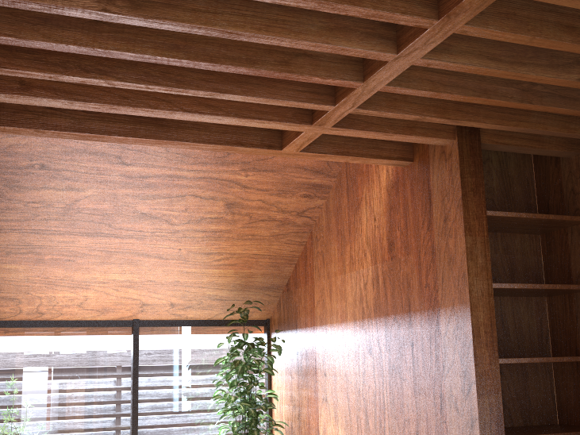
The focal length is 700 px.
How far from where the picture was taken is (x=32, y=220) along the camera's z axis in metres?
4.75

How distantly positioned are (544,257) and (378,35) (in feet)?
7.21

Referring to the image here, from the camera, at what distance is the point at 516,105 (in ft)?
10.6

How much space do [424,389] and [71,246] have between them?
2677 millimetres

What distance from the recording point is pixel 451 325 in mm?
3661

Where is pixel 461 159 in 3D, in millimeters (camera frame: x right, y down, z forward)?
(891, -299, 3675)

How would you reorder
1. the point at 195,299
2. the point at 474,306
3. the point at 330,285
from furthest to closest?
1. the point at 195,299
2. the point at 330,285
3. the point at 474,306

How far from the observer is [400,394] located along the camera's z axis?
4.10 m

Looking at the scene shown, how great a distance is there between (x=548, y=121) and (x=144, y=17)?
222 cm

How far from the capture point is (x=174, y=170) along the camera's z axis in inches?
184

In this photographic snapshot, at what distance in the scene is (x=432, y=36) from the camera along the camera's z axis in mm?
2525

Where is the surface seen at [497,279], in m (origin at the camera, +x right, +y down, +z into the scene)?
(1.21, 0.36, 4.12)

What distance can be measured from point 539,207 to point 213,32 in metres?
2.65

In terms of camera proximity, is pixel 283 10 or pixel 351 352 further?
pixel 351 352

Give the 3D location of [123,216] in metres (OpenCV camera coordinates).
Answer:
(-1.16, -0.01, 4.91)

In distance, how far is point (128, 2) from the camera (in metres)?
2.32

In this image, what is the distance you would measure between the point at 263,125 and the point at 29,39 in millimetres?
1229

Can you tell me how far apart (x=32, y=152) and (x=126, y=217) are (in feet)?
2.79

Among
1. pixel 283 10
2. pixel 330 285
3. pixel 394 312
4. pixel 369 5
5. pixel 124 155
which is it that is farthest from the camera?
pixel 330 285

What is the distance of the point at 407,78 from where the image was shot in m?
3.01

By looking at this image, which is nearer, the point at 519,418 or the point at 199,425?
the point at 519,418

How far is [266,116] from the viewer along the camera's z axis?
3.34 metres
